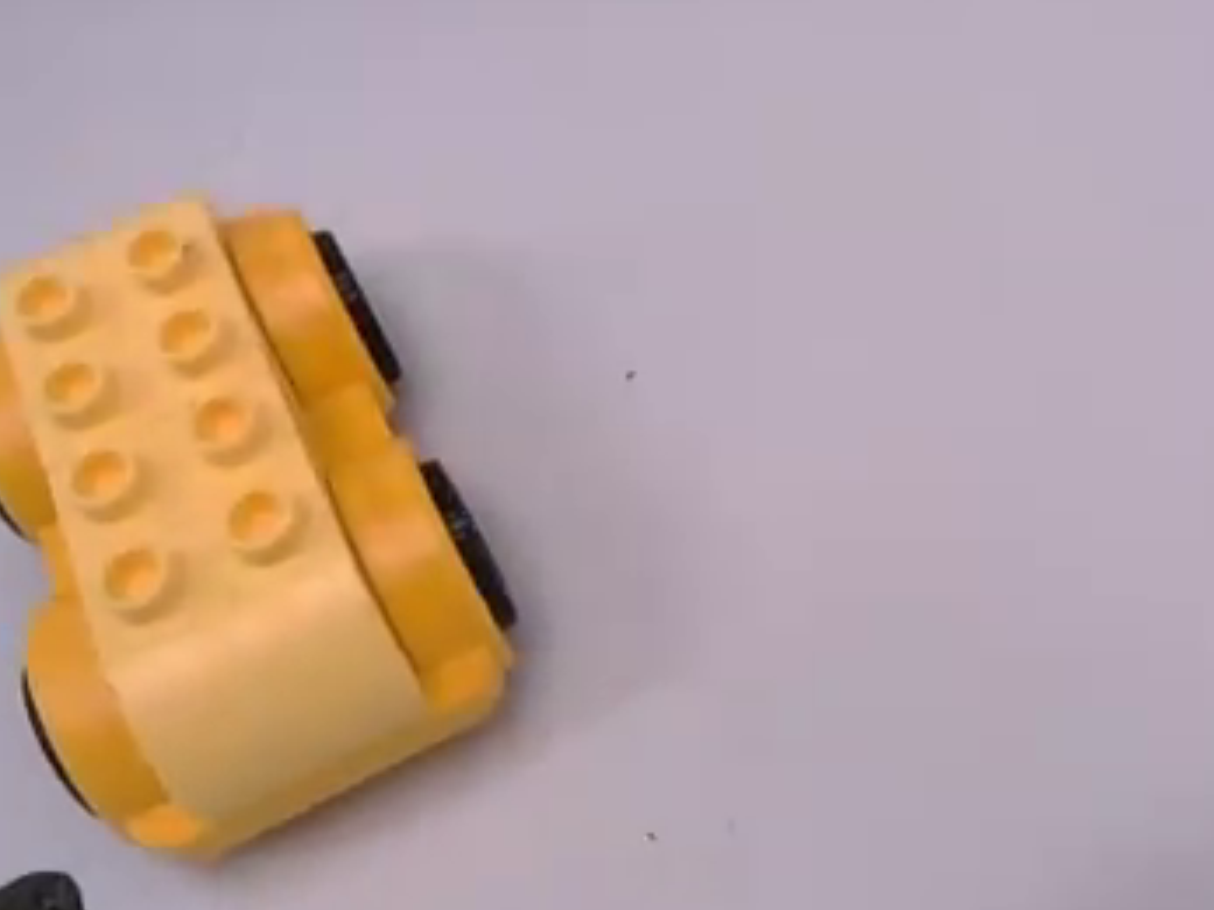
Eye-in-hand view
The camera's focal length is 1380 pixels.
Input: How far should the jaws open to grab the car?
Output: 52 mm.
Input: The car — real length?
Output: 88 mm.
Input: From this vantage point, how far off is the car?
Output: 173 mm.
